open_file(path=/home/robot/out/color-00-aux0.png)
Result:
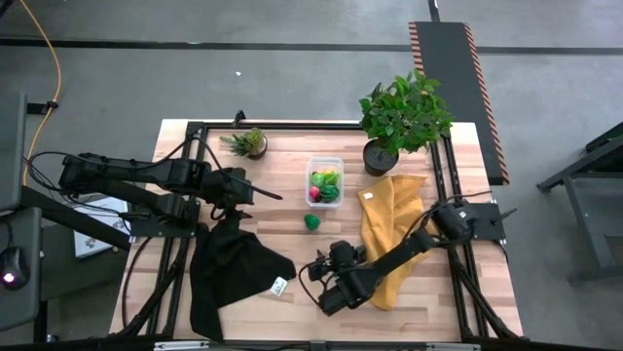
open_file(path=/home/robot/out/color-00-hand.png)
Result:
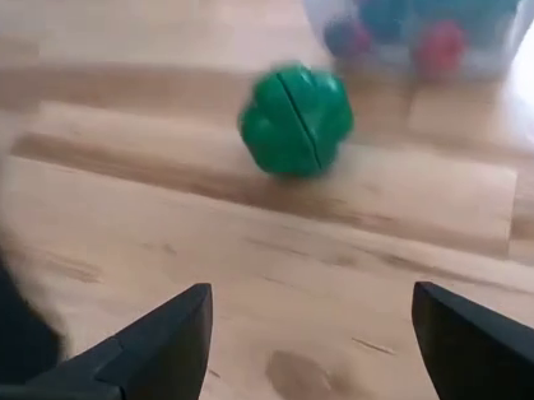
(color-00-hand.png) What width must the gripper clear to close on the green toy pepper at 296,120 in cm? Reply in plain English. 4.1 cm, roughly.
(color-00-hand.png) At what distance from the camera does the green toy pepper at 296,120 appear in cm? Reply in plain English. About 16.4 cm from the camera.
